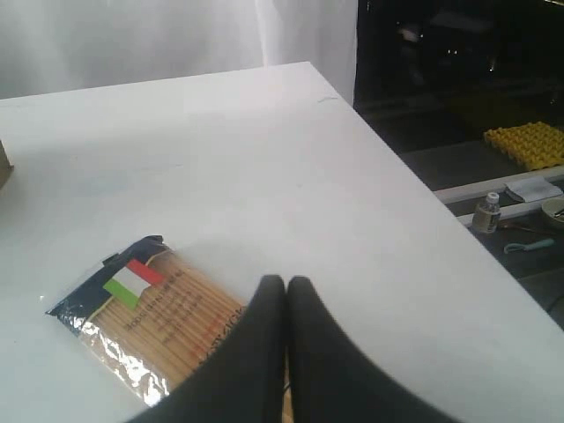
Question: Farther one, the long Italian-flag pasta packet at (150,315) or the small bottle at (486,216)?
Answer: The small bottle

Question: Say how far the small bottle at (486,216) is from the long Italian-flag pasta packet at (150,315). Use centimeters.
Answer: 92.0cm

